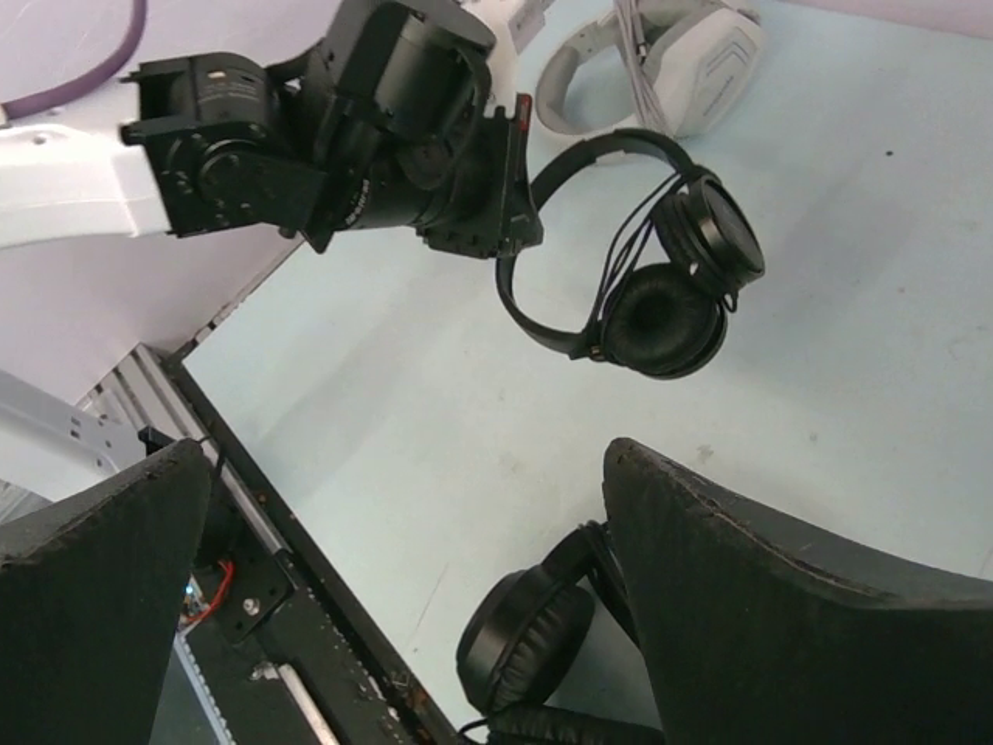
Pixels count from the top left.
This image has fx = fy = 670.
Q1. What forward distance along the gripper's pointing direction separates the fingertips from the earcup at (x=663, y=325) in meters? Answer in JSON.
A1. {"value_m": 0.188}

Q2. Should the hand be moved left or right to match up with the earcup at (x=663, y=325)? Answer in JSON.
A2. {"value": "right"}

